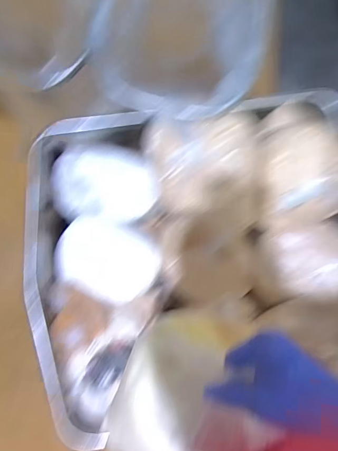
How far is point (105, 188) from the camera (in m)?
0.834
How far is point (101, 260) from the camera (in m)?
0.836
